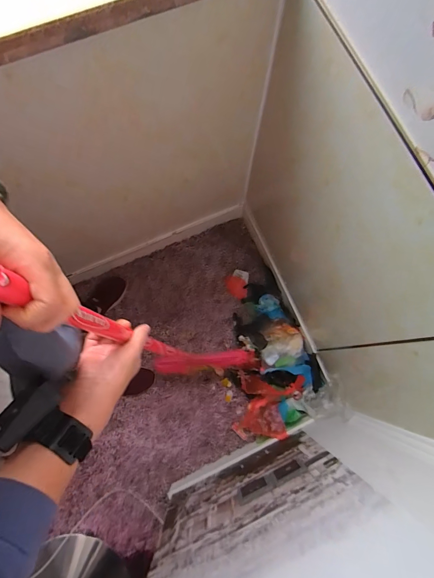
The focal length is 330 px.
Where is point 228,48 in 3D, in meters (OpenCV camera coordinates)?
(0.021, -0.424, 0.578)

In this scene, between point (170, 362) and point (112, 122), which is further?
point (170, 362)

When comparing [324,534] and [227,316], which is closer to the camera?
[324,534]

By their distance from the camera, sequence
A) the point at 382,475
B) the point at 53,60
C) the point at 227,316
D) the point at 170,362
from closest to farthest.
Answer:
the point at 53,60 < the point at 382,475 < the point at 170,362 < the point at 227,316

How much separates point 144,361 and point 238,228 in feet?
2.043

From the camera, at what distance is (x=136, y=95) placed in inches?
24.11

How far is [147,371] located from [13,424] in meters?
0.871

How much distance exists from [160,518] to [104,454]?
0.941 feet

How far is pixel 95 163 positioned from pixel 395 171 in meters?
0.609

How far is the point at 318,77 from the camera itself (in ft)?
1.794

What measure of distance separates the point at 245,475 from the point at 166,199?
818 mm

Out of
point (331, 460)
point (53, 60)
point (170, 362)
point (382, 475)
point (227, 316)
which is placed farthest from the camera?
point (227, 316)

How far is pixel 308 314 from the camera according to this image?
117.9cm

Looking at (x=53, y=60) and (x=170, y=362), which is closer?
(x=53, y=60)

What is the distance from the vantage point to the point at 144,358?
1192 millimetres

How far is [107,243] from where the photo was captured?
111.6cm

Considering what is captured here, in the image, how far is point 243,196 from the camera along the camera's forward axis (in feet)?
3.864

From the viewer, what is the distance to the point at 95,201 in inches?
34.98

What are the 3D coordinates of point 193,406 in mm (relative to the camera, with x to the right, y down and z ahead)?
(-82, 422, 1170)

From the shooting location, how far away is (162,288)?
4.187 ft

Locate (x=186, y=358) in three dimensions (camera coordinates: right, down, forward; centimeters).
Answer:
(-9.5, 22.1, 103.3)

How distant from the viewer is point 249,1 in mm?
498

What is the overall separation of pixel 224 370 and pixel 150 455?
0.385 metres
